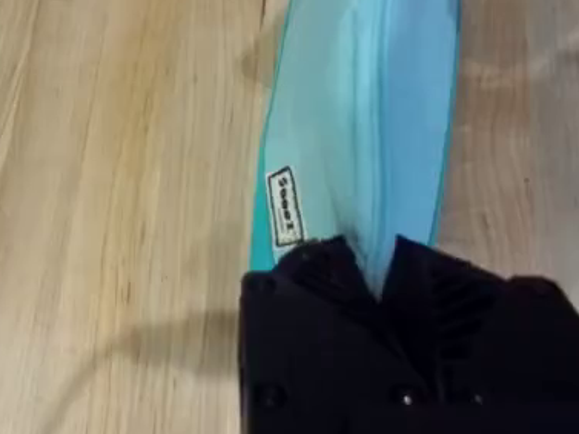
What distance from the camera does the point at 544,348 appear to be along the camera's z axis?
120 mm

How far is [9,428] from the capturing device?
0.262 m

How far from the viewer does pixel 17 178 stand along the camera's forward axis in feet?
0.967

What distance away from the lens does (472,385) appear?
10.9cm

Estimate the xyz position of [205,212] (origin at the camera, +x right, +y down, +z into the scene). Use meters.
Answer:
(-0.044, -0.002, 0.284)

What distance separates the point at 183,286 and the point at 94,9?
0.574 feet

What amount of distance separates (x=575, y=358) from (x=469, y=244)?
158mm

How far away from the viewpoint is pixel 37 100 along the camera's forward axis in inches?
12.06

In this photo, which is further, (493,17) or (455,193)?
(493,17)

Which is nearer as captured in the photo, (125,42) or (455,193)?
(455,193)

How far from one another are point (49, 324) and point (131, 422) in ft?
0.212

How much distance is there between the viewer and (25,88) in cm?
30.9

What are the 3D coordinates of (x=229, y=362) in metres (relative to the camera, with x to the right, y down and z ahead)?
(-0.029, 0.069, 0.265)

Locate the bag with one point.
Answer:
(358, 95)

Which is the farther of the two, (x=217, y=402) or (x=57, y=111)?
(x=57, y=111)

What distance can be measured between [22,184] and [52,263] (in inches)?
1.95

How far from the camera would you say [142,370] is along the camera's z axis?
0.266m

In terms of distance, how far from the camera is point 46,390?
265 millimetres
